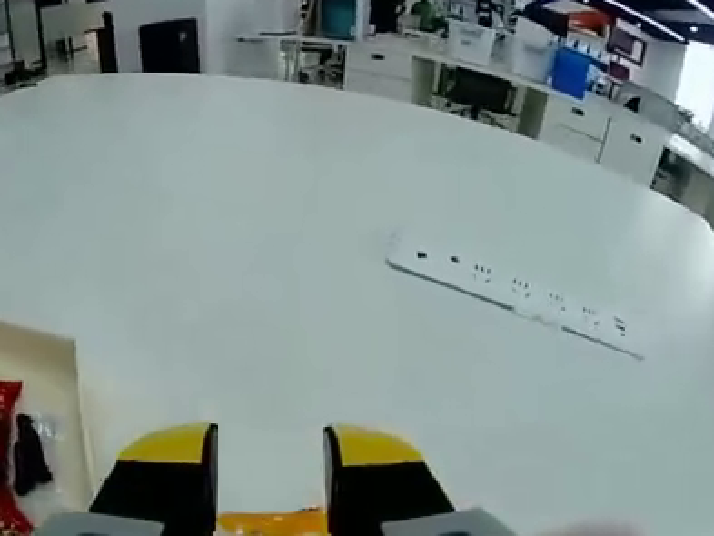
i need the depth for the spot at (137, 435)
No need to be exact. 185 mm
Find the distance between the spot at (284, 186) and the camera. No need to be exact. 441 mm
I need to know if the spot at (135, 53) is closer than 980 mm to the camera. No
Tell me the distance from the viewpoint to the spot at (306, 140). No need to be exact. 567 mm
